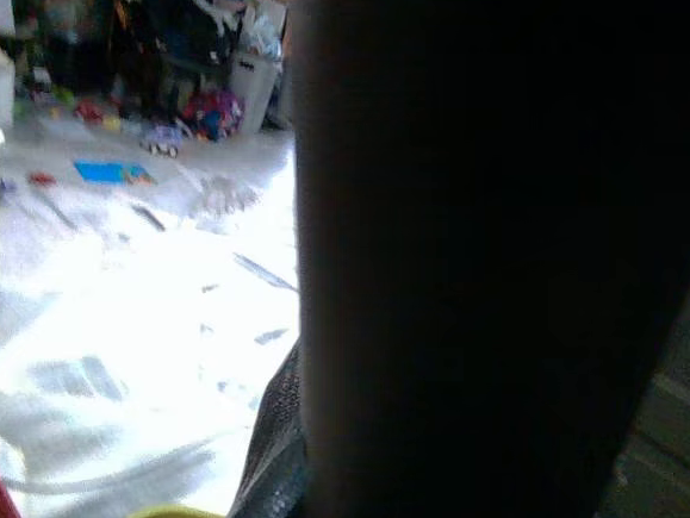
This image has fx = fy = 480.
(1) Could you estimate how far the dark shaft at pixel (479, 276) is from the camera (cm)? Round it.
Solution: 6
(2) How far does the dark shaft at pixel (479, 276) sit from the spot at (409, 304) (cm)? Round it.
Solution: 1
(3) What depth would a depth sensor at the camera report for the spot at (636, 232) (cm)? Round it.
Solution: 6
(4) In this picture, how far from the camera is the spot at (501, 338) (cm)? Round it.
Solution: 6
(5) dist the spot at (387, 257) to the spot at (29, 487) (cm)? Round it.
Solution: 104
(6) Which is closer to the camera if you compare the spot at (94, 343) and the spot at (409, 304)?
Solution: spot at (409, 304)
